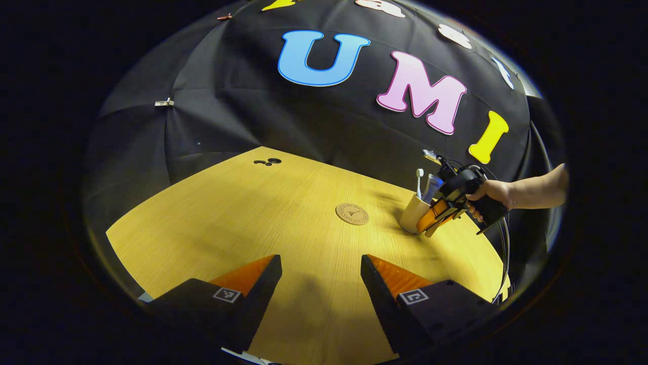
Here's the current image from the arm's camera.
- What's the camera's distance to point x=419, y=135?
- 533 mm from the camera.
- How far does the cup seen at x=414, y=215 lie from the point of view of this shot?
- The camera is 364 mm from the cup seen at x=414, y=215.
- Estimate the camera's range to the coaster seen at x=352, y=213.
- It's 396 mm away.
